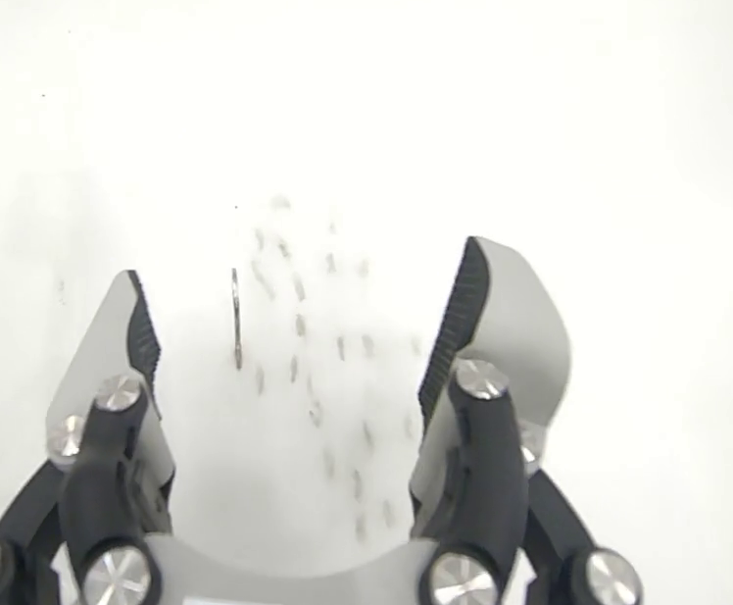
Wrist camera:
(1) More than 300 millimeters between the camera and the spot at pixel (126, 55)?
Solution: no
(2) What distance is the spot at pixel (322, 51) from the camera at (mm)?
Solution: 213 millimeters
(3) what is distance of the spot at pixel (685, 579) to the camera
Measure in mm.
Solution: 172 millimeters
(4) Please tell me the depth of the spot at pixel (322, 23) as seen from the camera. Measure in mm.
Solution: 219 millimeters
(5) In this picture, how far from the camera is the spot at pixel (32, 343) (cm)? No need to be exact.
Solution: 15 centimeters
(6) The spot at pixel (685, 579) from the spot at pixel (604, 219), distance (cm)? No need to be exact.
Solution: 13 centimeters
